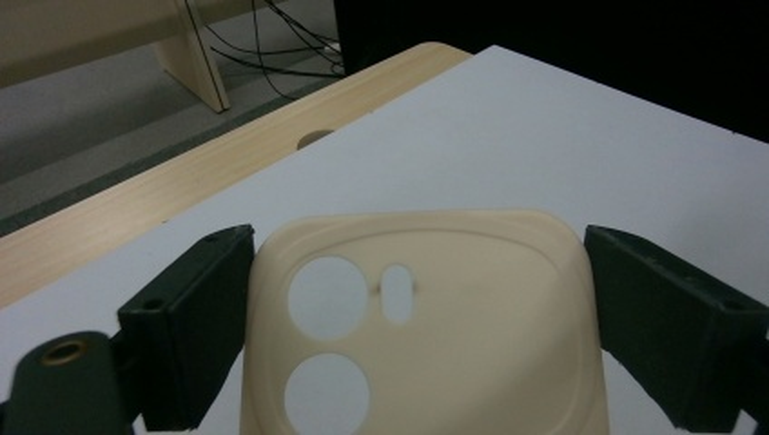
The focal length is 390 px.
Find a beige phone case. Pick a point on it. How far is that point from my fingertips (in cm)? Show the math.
Where the fingertips would meet: pixel (420, 240), depth ≈ 11.2 cm
Beige phone case: pixel (452, 348), depth ≈ 8.2 cm
Forward = object depth - fingertip depth = 8.2 - 11.2 = -3.0 cm
Right of the fingertips ≈ 0.4 cm
Down from the fingertips ≈ 2.1 cm
Distance = √(forward² + right² + down²) = √((-3.0)² + 0.4² + 2.1²) = 3.7 cm
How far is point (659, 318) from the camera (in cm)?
6.9
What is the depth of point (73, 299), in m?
0.233
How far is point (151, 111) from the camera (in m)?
1.591
